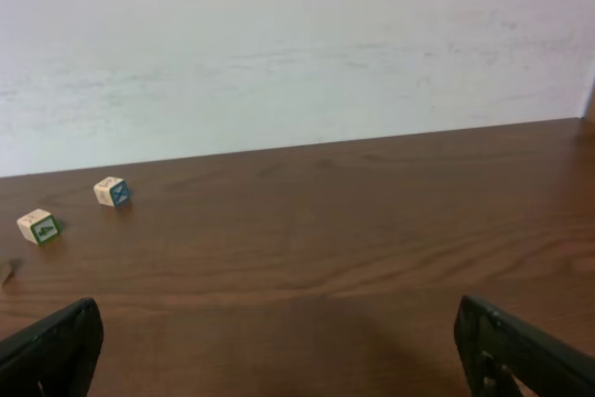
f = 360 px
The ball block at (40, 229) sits 0.442 meters from the gripper's fingertips.
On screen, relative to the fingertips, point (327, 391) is lower.
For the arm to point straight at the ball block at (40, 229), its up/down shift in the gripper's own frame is 0.146 meters down.
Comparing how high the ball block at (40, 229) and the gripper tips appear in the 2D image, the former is higher.
